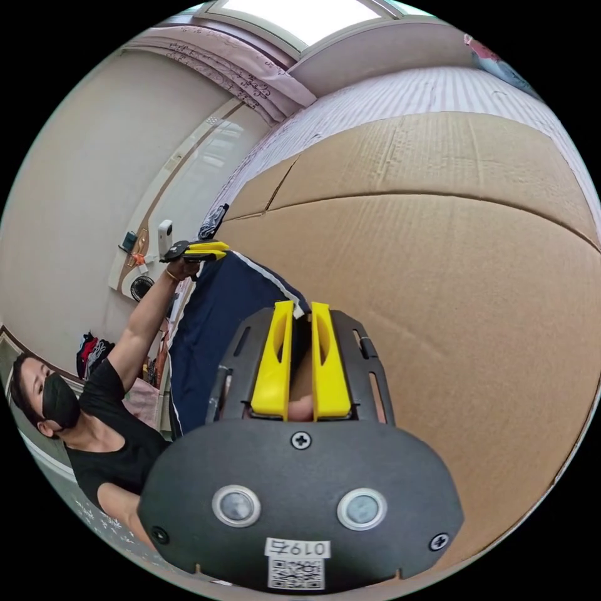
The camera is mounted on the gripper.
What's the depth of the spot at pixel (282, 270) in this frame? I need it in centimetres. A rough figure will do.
34 centimetres, roughly.
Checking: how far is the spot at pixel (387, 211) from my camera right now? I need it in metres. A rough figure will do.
Depth: 0.22 metres.
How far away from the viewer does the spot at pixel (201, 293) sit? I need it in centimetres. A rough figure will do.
67 centimetres, roughly.
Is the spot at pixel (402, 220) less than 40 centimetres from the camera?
yep
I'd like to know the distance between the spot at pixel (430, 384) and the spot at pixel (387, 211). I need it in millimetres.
The distance is about 234 millimetres.
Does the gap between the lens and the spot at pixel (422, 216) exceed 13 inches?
nope
